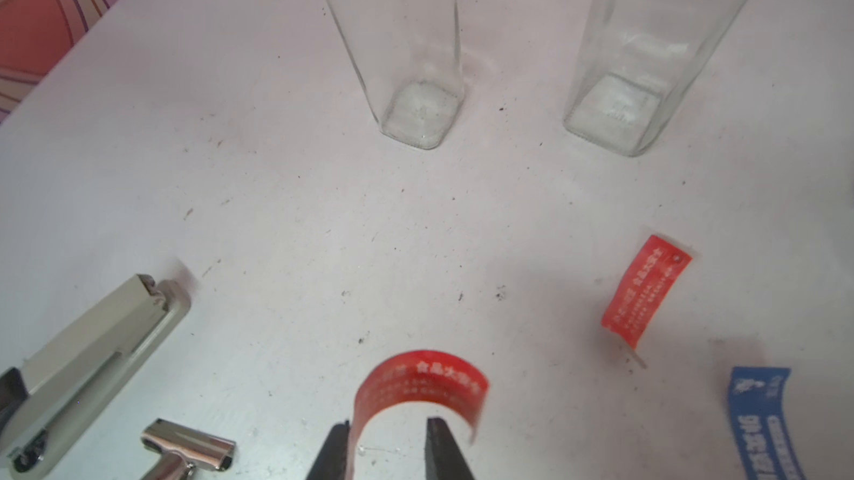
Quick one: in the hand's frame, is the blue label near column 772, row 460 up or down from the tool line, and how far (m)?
0.066 down
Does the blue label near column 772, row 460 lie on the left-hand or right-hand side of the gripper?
right
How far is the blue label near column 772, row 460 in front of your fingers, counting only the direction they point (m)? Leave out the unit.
0.040
